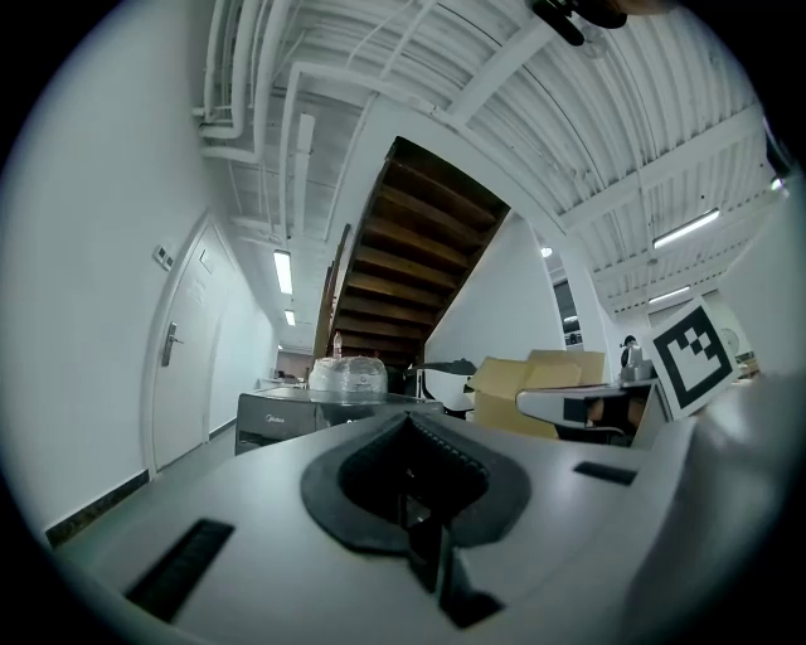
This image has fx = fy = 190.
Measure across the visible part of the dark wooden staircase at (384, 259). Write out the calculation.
Real span ≈ 140.1 cm
Endpoints: (343, 236), (454, 299)
Apparent span = √((454 - 343)² + (299 - 236)²) = 128 px
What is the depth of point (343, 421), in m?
0.431
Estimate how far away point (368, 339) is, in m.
2.346
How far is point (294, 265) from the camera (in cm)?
247.5
